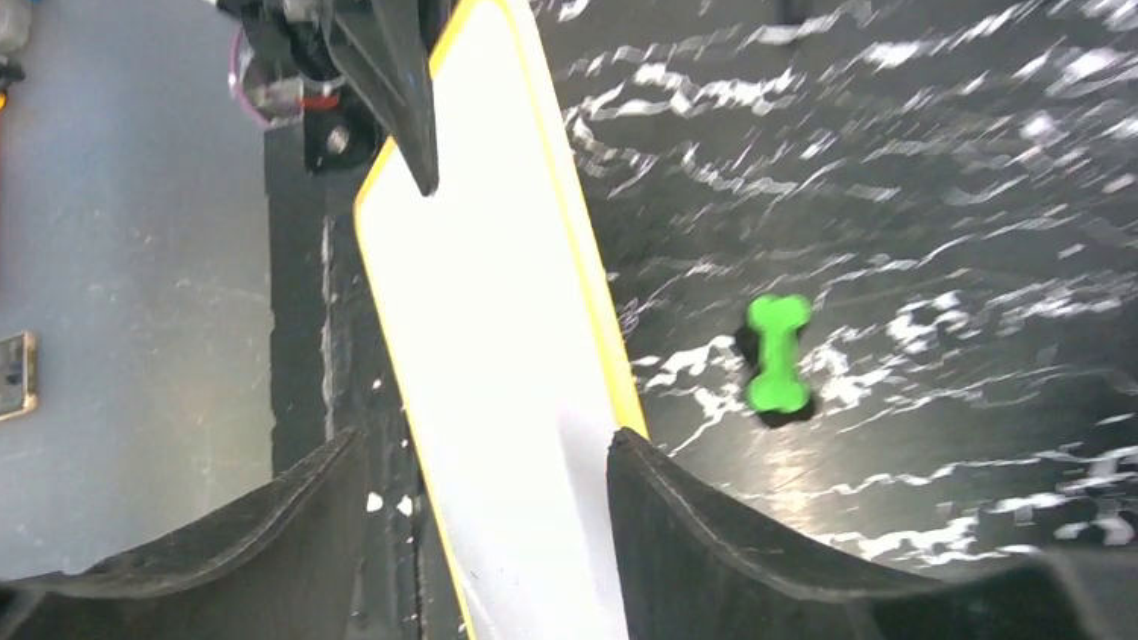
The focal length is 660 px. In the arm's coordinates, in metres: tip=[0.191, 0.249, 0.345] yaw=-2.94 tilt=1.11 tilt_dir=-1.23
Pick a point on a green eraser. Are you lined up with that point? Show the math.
Green eraser: at (777, 314)
Spot straight below the gripper: (540, 459)
Gap right in the picture ≈ 0.118 m
Gap up in the picture ≈ 0.101 m
Picture right, in the arm's axes = (cos(yaw), sin(yaw)) = (cos(-2.94), sin(-2.94)) = (-0.980, -0.200)
Picture up, in the arm's axes = (-sin(yaw), cos(yaw)) = (0.200, -0.980)
Move = gap right · picture right + gap up · picture up = 0.118 · (-0.980, -0.200) + 0.101 · (0.200, -0.980) = (-0.095, -0.123) m
New position = tip + move = (0.191, 0.249) + (-0.095, -0.123) = (0.096, 0.126) m
Distance to move = √((-0.095)² + (-0.123)²) = 0.155 m
Lined up (within 0.02 m)? 0.155 ≥ 0.02, so no
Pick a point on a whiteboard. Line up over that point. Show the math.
Whiteboard: at (483, 266)
Spot straight below the gripper: (540, 459)
Gap right in the picture ≈ -0.019 m
Gap up in the picture ≈ 0.073 m
Picture right, in the arm's axes = (cos(yaw), sin(yaw)) = (cos(-2.94), sin(-2.94)) = (-0.980, -0.200)
Picture up, in the arm's axes = (-sin(yaw), cos(yaw)) = (0.200, -0.980)
Move = gap right · picture right + gap up · picture up = -0.019 · (-0.980, -0.200) + 0.073 · (0.200, -0.980) = (0.033, -0.068) m
New position = tip + move = (0.191, 0.249) + (0.033, -0.068) = (0.224, 0.181) m
Distance to move = √(0.033² + (-0.068)²) = 0.076 m
Lined up before the move (within 0.02 m)? 0.076 ≥ 0.02, so no
